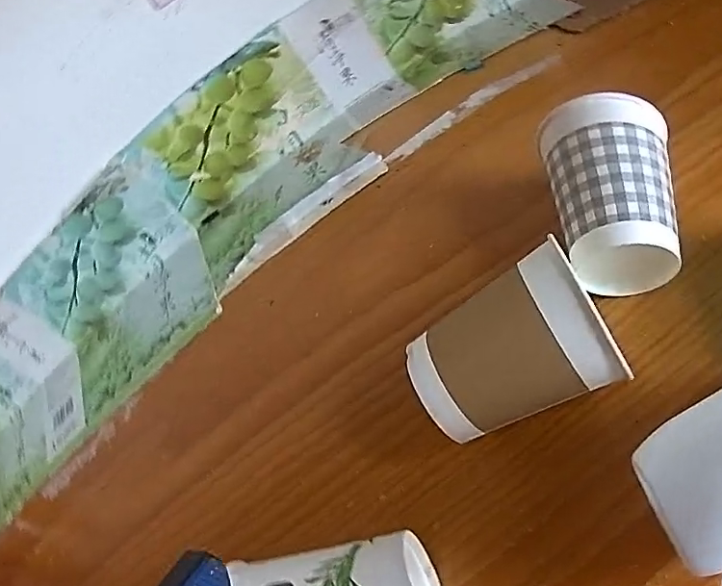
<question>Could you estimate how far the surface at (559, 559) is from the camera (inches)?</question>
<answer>Approximately 8.9 inches</answer>
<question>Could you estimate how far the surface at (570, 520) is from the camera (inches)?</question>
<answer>Approximately 9.1 inches</answer>
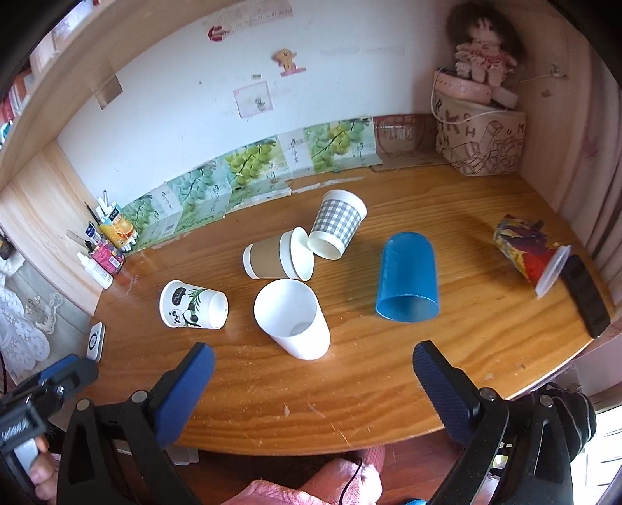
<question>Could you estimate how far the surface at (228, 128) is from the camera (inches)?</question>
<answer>Approximately 16.8 inches</answer>
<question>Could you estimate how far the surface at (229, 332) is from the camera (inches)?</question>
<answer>Approximately 12.5 inches</answer>
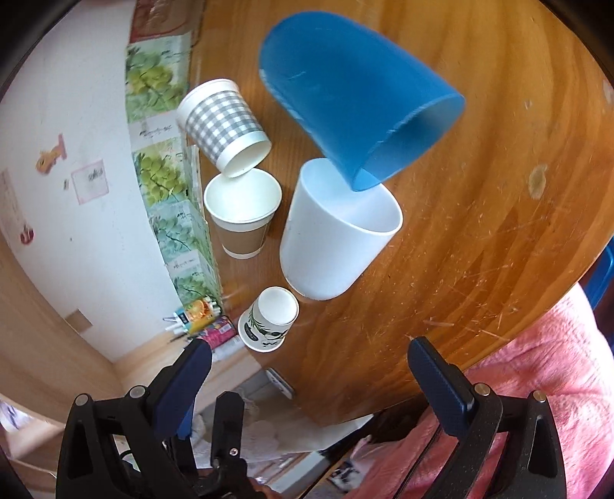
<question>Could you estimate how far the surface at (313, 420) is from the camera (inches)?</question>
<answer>Approximately 22.6 inches</answer>
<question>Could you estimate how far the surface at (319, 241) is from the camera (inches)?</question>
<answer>Approximately 5.1 inches</answer>
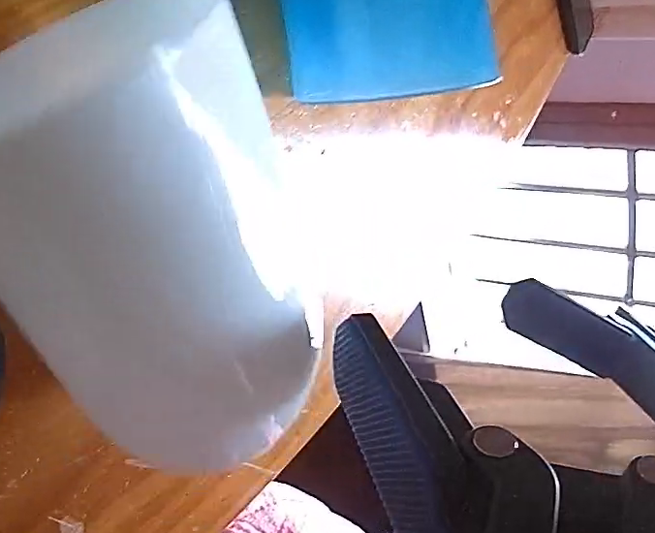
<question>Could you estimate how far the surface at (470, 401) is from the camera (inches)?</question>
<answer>Approximately 47.5 inches</answer>
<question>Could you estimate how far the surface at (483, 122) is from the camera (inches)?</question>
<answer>Approximately 12.1 inches</answer>
